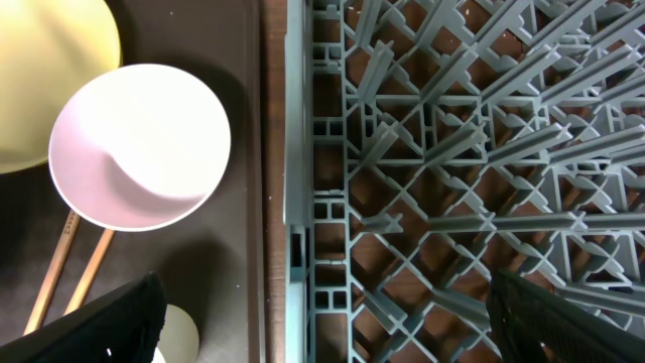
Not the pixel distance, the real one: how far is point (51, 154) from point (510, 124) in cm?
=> 34.3 cm.
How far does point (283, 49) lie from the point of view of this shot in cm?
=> 29.0 cm.
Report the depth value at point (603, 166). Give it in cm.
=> 27.3 cm.
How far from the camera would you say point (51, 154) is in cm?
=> 21.0 cm.
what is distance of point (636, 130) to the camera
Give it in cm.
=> 20.0 cm.
